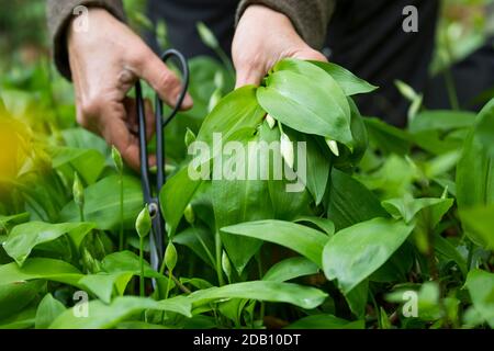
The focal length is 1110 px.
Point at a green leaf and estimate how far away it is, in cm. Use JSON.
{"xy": [228, 128], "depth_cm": 89.0}
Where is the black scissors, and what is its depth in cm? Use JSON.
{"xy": [159, 157], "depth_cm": 97.6}
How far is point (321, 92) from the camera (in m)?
0.864
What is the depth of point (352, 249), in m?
0.779
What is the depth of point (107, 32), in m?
1.028
